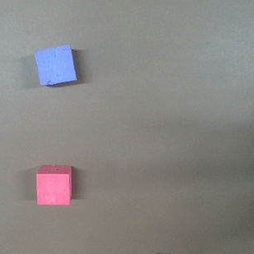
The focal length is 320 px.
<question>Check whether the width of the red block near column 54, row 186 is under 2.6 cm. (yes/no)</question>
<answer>No</answer>
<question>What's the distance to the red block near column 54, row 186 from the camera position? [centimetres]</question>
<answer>58.6</answer>
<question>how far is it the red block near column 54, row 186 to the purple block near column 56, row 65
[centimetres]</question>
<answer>21.4</answer>
